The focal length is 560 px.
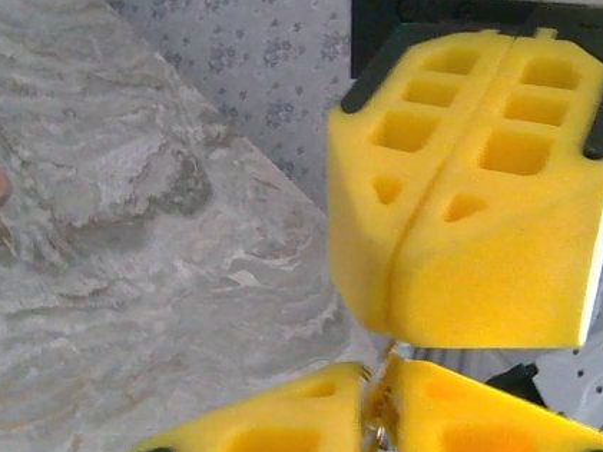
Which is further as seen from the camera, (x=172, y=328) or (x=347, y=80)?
(x=347, y=80)

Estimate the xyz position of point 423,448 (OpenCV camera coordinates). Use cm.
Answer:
(1.4, 2.6, 6.5)

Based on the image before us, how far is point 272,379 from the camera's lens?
0.501 meters

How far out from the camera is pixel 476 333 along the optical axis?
0.272 feet

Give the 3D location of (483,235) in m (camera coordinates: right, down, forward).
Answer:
(0.025, 0.001, 0.076)

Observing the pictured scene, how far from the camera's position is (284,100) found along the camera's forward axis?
2.647 feet

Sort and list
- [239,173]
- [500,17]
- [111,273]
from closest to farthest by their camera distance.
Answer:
[500,17] < [111,273] < [239,173]

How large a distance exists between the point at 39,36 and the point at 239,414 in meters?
0.653

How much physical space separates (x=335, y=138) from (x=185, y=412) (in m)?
0.372

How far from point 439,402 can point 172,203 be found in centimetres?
52.3

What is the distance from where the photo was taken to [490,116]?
0.299 ft

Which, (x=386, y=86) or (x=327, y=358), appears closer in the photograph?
(x=386, y=86)

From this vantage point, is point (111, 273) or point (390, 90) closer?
point (390, 90)

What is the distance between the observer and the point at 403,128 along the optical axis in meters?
0.096

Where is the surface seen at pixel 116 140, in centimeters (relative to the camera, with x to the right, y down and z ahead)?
(-18.5, -8.7, 58.8)

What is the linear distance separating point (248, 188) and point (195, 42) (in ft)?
0.912

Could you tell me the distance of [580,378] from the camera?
431 millimetres

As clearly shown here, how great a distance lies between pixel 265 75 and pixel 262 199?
0.714 feet

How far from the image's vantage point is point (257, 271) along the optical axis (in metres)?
0.589

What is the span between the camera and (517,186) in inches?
3.12

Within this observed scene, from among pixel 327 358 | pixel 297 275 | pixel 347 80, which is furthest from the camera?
pixel 347 80

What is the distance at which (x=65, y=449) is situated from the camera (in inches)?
14.12

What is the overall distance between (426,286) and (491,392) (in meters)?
0.017
